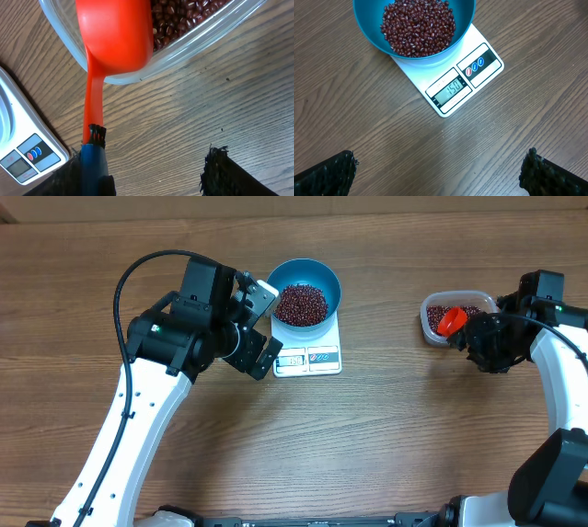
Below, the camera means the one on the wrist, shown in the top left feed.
How far left or right should I steer the arm to line up with the orange scoop at pixel (114, 23)? -> 2.2 centimeters left
Along the hand's up/down axis, how far is the orange scoop at pixel (114, 23) from the gripper's pointing line? -> 5.6 centimeters up
Forward gap along the gripper's axis between gripper tips and the orange scoop at pixel (114, 23)? -> around 3.8 centimeters
